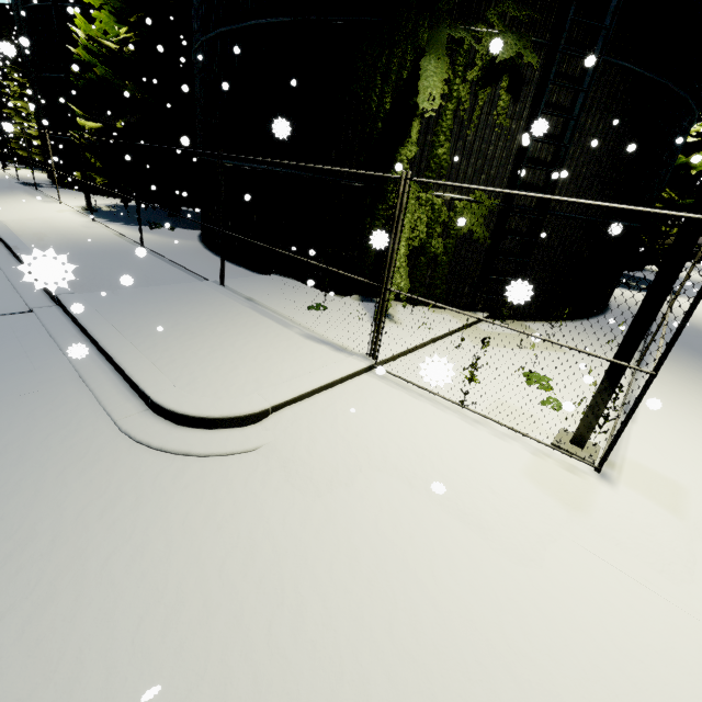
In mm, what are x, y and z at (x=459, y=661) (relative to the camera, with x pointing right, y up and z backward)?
(782, -2251, -2541)

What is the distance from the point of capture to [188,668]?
2.30m

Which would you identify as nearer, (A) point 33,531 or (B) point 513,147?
(A) point 33,531

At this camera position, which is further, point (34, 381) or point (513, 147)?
point (513, 147)

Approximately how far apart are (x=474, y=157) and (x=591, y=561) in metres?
8.02

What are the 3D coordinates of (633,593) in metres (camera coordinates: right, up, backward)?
(2.58, -2.22, -3.20)

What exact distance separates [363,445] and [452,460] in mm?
1108

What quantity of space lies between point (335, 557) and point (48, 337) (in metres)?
6.00

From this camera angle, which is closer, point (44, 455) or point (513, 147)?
point (44, 455)

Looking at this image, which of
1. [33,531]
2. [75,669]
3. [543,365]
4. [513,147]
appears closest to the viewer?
[75,669]

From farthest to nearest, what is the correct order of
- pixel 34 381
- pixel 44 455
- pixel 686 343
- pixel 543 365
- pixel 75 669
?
pixel 686 343 → pixel 543 365 → pixel 34 381 → pixel 44 455 → pixel 75 669

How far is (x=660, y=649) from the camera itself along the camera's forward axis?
2801 millimetres

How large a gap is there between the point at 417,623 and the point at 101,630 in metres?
2.26

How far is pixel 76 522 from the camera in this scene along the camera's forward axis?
3.07 meters

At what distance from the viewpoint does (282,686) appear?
2293mm

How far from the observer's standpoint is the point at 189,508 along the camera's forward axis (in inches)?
132

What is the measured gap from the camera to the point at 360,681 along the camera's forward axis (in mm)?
2363

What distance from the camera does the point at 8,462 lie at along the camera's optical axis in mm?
3537

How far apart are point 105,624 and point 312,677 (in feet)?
4.85

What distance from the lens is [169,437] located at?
407cm

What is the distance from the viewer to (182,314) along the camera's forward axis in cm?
684

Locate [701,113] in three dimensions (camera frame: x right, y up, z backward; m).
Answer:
(17.41, 11.80, -17.44)

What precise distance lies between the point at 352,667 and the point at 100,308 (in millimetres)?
6913
